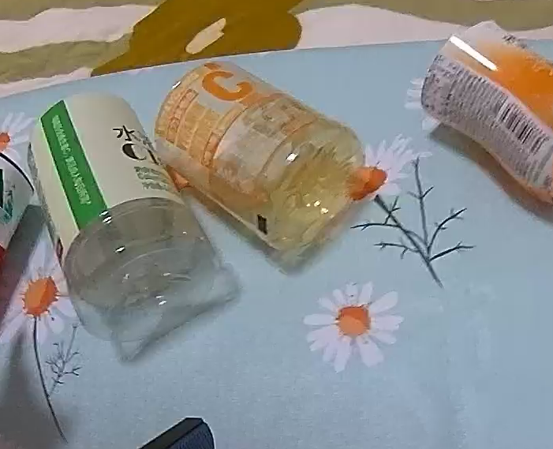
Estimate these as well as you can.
Let me know the depth of the daisy-print table at (x=468, y=353). Use a full sentence.
The daisy-print table at (x=468, y=353) sits 23.0 cm from the camera.
Estimate the distance from the camera to the orange-wrapped cup at (x=527, y=116). Use a full sentence.
The orange-wrapped cup at (x=527, y=116) sits 23.1 cm from the camera.
Tell me the distance from the viewpoint to the green-and-white cup at (x=113, y=211). Use a full sentence.
The camera sees the green-and-white cup at (x=113, y=211) at a depth of 22.7 cm.
please estimate depth for pixel (x=544, y=119)
Use a full sentence.
The camera is separated from pixel (x=544, y=119) by 22.6 cm.
ok so the yellow cup at (x=255, y=155) and pixel (x=54, y=8), which one is further away from the camera in this shot
Use a full sentence.
Ranking the yellow cup at (x=255, y=155) and pixel (x=54, y=8) by depth, the farther comes out as pixel (x=54, y=8).
Is it pixel (x=211, y=33) or pixel (x=36, y=270) that's closer to the camera? Use a full sentence.
Measured from the camera, the closer of pixel (x=211, y=33) and pixel (x=36, y=270) is pixel (x=36, y=270).
How far apart are pixel (x=482, y=306) and the orange-wrapped cup at (x=527, y=116) in real space, point to point? Use a full sentence.
The straight-line distance between pixel (x=482, y=306) and the orange-wrapped cup at (x=527, y=116) is 8.5 cm.
Say the depth of pixel (x=82, y=218). Use a full sentence.
The camera is separated from pixel (x=82, y=218) by 22.6 cm.
